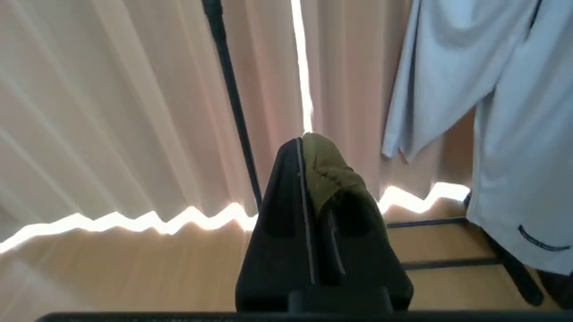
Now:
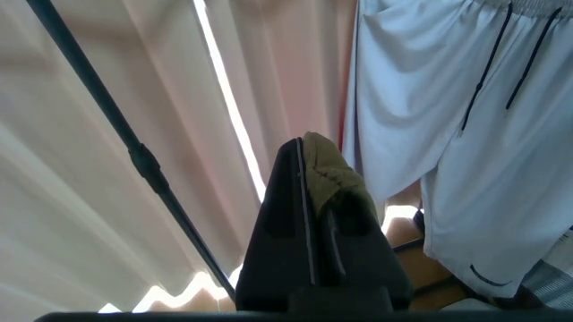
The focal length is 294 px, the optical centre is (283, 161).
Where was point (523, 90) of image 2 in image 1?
out of view
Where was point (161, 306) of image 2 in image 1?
[194, 227]
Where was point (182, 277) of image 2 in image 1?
[217, 201]
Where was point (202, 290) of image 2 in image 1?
[233, 220]
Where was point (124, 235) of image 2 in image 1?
[177, 123]
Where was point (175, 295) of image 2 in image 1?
[209, 216]
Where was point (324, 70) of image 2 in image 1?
out of view
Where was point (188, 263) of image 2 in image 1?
[226, 188]
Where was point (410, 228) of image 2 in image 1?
[456, 208]
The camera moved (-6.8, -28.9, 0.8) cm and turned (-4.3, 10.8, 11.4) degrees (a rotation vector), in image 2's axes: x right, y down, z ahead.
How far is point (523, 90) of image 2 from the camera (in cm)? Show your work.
Same point in image 1: out of view, so can't triangulate
Estimated depth ≈ 38.4 cm
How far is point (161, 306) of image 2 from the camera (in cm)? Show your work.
Same point in image 1: (194, 227)
Lens distortion: small
Without the rotation = (194, 227) rotated by (4.3, -10.8, -11.4) degrees = (146, 231)
Disparity in y = 231 - 306 = -75 px
Pixels from centre = 231 - 161 = 70 px
Depth = (focal length × move down - pixels from centre × move ahead) / disparity = (294 × (-28.9) - 70 × 0.8) / (-75) = (-8496.6 - 56) / (-75) = -8552.6 / (-75) = 114.0 cm
